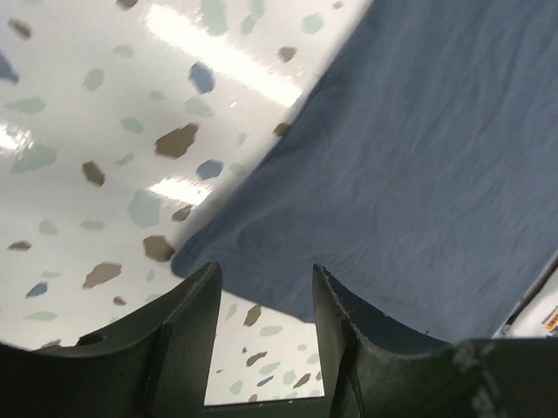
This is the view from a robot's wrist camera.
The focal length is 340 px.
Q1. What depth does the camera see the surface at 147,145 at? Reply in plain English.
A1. 18.1 centimeters.

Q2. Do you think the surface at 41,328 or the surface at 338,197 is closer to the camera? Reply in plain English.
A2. the surface at 41,328

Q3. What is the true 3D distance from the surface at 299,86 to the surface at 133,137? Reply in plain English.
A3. I get 10.2 centimeters.

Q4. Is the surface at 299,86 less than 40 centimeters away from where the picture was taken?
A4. Yes

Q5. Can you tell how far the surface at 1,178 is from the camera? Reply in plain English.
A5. Estimated at 15.6 centimeters.

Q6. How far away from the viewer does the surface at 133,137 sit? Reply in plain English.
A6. 17.6 centimeters, roughly.

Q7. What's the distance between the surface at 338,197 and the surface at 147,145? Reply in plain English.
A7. Around 14.1 centimeters, point to point.

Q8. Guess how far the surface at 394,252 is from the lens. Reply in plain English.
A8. Estimated at 32.2 centimeters.

